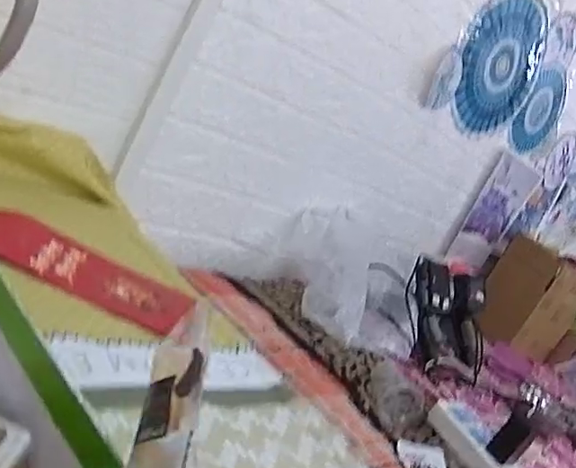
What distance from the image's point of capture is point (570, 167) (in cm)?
167.1

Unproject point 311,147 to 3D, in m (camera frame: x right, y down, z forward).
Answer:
(0.037, -0.132, 1.021)

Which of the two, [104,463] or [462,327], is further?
[462,327]

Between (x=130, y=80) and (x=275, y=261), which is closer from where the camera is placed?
(x=130, y=80)

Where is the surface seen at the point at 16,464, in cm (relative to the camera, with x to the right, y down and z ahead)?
(-11.3, 9.6, 25.1)

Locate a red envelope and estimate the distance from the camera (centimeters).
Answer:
[84,276], 55.7 centimeters

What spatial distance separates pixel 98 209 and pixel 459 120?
2.518ft

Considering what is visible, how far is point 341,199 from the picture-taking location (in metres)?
1.138

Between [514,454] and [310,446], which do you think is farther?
[514,454]

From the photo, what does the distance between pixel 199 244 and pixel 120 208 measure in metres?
0.184

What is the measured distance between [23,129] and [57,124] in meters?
0.054

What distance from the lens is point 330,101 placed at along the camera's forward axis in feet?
3.273

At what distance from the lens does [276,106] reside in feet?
3.062

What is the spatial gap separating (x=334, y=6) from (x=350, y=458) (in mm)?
636

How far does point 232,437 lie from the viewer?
44.7cm

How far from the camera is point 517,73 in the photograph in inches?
50.50

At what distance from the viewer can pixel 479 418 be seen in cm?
94.2

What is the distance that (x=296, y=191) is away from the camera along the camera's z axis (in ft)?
3.452

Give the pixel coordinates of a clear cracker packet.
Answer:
(176,419)
